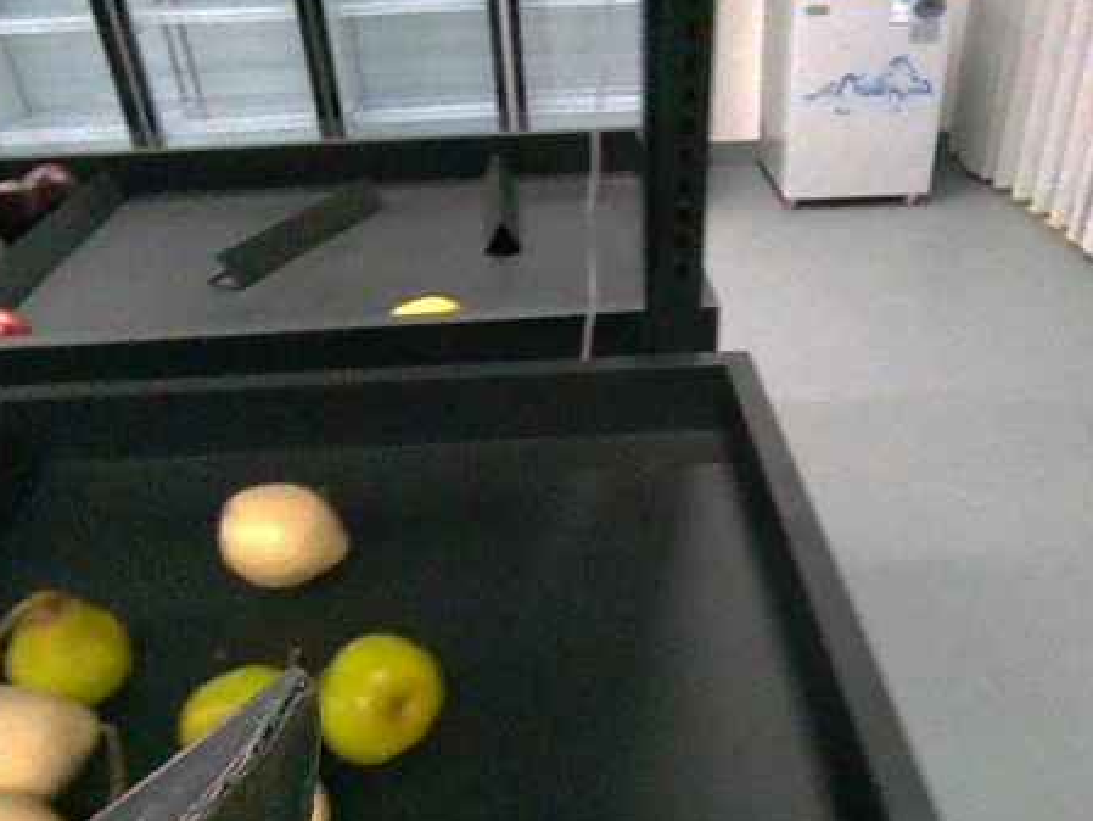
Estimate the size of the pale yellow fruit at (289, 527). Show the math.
True size ≈ 8.9 cm
Opposite edges: (224, 561), (331, 507)
Size in the image = √((331 - 224)² + (561 - 507)²) = 120 px
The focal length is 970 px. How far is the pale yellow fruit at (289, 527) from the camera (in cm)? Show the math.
Distance from the camera = focal length · true size / size in the image = 970 · 8.9 / 120 = 71.9 cm
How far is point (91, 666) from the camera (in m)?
0.630
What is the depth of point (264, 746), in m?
0.085
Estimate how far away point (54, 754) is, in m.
0.565
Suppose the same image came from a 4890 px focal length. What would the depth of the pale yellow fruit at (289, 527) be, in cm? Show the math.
Distance from the camera = focal length · true size / size in the image = 4890 · 8.9 / 120 = 362.7 cm
